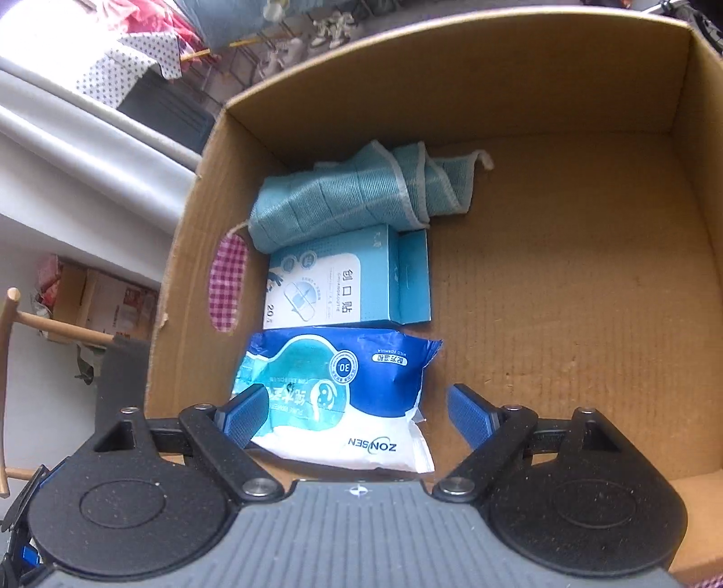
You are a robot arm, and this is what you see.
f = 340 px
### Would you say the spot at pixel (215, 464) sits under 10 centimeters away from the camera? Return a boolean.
true

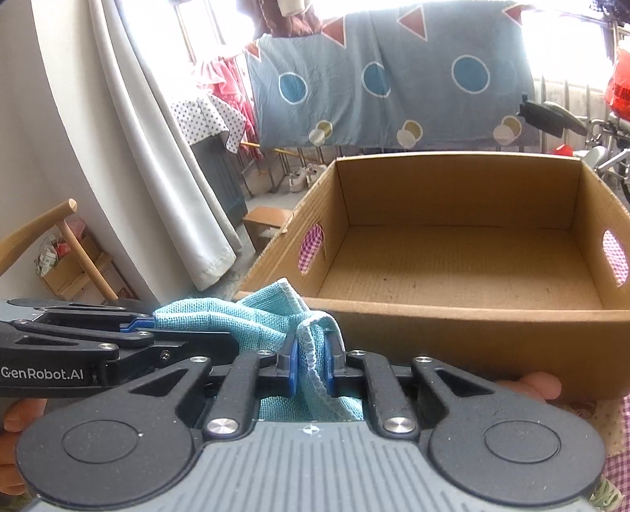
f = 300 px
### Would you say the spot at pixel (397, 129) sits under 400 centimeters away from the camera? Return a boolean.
true

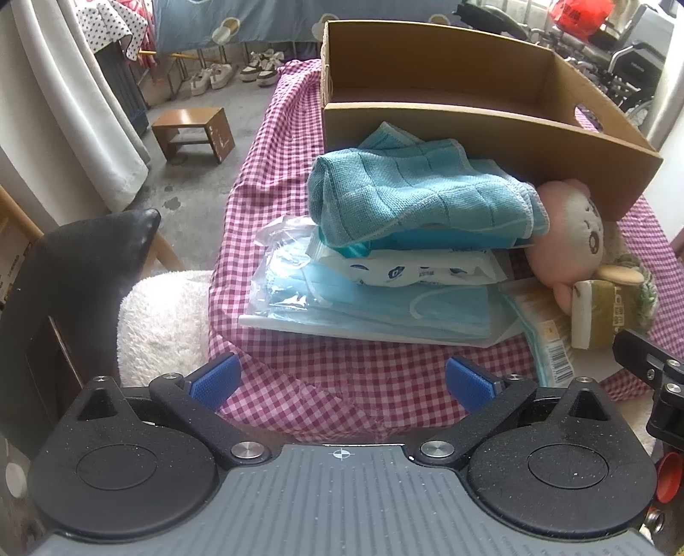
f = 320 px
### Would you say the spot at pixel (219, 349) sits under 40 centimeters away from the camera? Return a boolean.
true

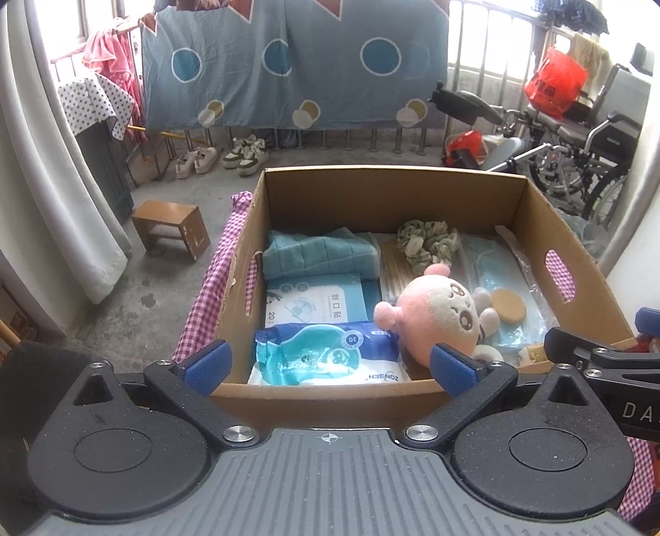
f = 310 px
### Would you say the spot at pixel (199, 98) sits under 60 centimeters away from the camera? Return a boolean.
false

